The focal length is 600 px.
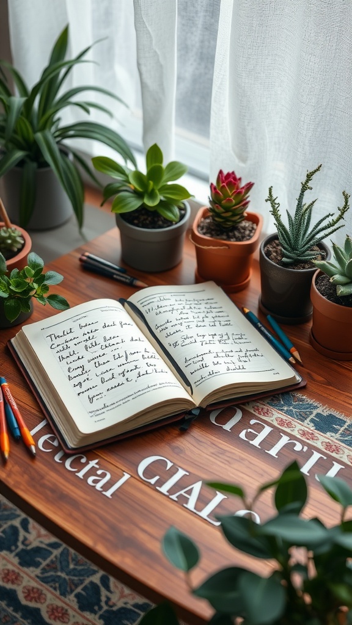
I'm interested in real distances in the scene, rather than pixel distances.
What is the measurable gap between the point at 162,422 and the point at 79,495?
0.56ft

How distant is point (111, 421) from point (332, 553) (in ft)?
1.31

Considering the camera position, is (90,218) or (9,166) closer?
(9,166)

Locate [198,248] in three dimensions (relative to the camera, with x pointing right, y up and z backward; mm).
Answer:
(45, 125, -1175)

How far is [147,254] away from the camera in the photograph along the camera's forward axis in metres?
1.22

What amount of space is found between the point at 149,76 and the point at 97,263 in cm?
40

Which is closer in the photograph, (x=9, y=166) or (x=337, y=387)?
(x=337, y=387)

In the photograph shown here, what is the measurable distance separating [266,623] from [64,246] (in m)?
1.05

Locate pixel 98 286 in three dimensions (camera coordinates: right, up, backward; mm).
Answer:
(-157, 52, -1213)

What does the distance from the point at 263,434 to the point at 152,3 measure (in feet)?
2.74

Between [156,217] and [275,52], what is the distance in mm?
376

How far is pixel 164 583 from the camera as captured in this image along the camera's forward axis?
0.75m

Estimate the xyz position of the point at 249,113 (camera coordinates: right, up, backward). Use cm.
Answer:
(14, 38, -116)

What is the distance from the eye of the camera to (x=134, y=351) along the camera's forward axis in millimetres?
1004

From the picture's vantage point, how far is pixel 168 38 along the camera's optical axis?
3.93 ft

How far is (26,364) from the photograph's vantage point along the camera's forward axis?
3.36 ft

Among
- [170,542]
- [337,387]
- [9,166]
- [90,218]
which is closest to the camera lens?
[170,542]

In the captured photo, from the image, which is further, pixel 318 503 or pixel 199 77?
pixel 199 77

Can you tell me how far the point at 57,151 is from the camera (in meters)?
1.28

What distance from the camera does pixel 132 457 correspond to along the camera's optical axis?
2.97ft

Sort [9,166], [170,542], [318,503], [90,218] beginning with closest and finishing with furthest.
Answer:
1. [170,542]
2. [318,503]
3. [9,166]
4. [90,218]

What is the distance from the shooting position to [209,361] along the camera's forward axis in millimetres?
1011

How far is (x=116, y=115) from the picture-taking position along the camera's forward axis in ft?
5.15
